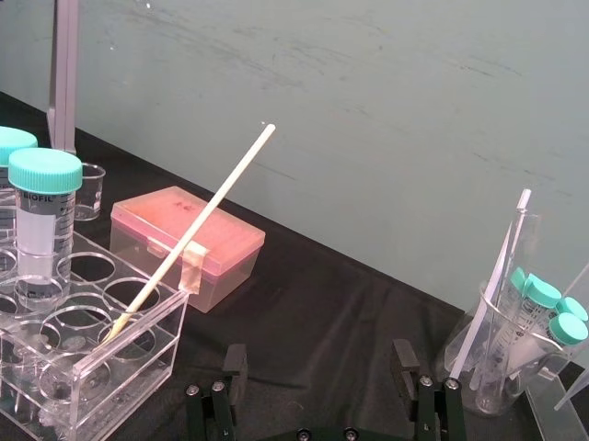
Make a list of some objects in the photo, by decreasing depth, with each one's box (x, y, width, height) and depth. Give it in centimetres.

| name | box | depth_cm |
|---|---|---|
| small clear glass cup | [75, 163, 31, 58] | 36.2 |
| white stick | [450, 189, 81, 190] | 31.9 |
| pink lidded plastic box | [110, 187, 155, 125] | 30.5 |
| centrifuge tube with teal cap | [497, 266, 32, 52] | 29.0 |
| centrifuge tube with teal cap | [532, 297, 57, 37] | 28.2 |
| centrifuge tube with teal cap | [515, 274, 47, 56] | 27.5 |
| centrifuge tube with teal cap | [509, 312, 80, 59] | 25.9 |
| clear test tube | [0, 126, 38, 121] | 20.8 |
| clear test tube | [8, 149, 74, 150] | 19.1 |
| clear acrylic tube rack | [0, 233, 188, 208] | 17.4 |

